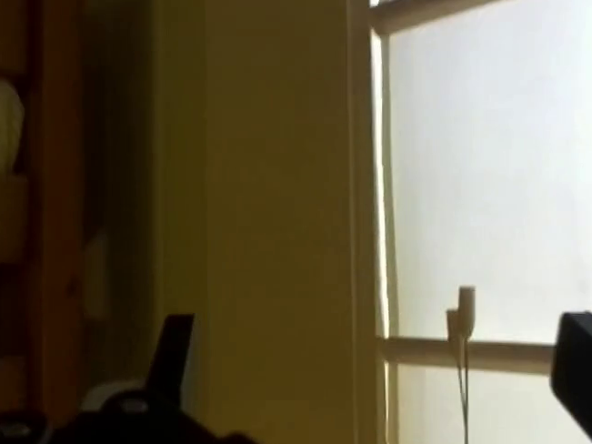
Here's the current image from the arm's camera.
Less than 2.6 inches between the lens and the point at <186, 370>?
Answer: no
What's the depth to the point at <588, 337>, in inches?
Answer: approx. 6 inches
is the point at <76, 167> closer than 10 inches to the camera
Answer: no
